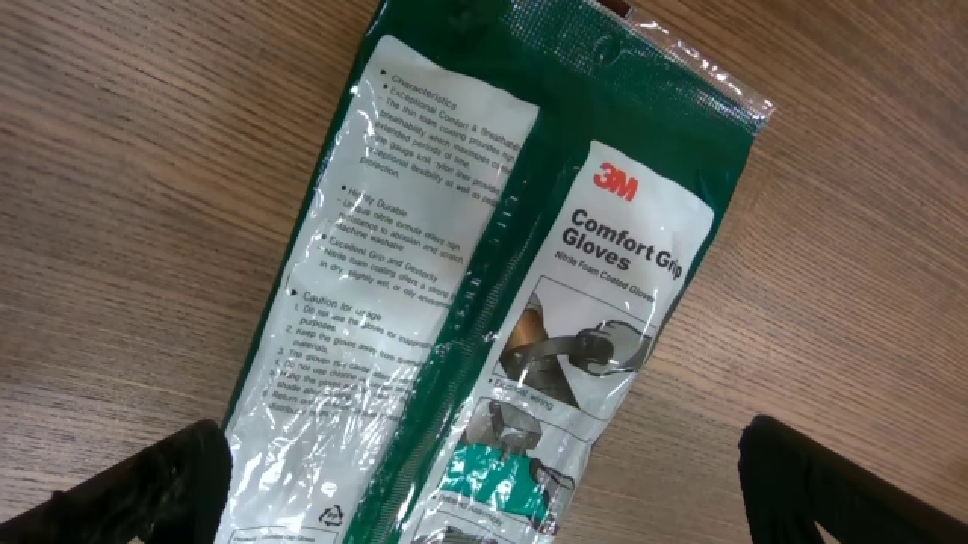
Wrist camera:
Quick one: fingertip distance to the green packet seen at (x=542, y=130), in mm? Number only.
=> 98
